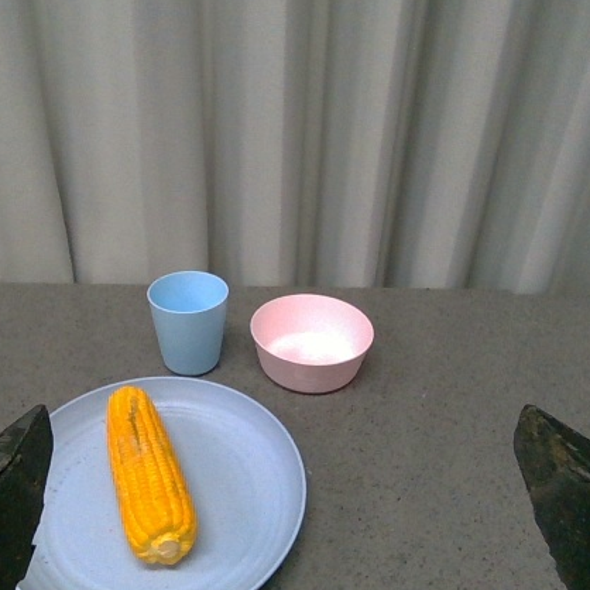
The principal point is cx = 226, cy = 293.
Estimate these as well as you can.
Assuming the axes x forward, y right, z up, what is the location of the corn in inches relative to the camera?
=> [14.1, -1.7, -5.6]
